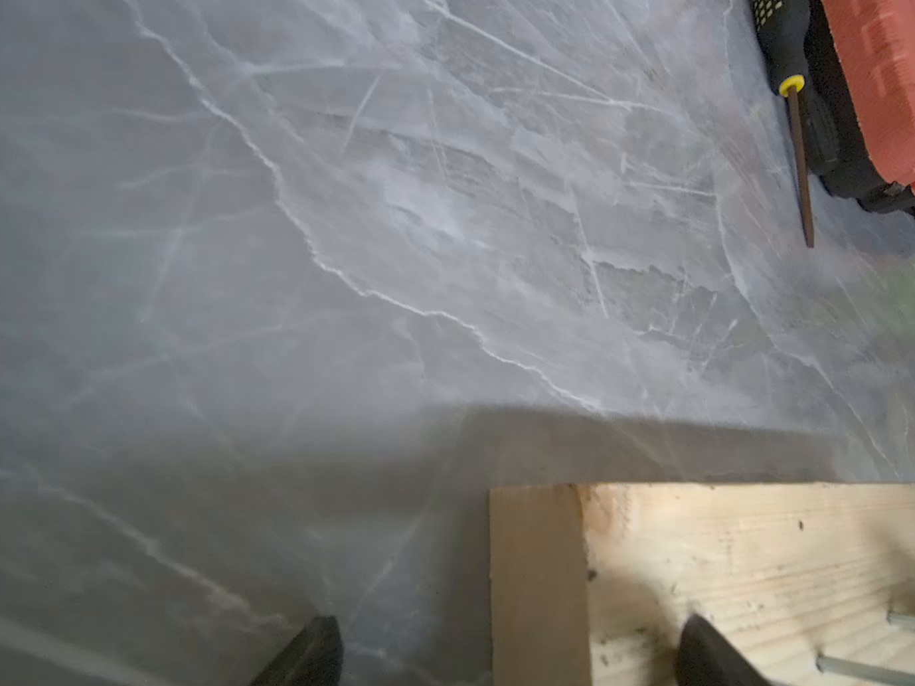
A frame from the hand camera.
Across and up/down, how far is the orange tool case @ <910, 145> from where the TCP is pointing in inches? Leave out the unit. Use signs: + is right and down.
(9.3, -3.6)

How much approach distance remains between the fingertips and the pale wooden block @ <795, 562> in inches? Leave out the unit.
1.2

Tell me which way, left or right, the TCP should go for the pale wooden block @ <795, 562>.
right

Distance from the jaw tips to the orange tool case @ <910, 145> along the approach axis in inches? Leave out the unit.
9.0

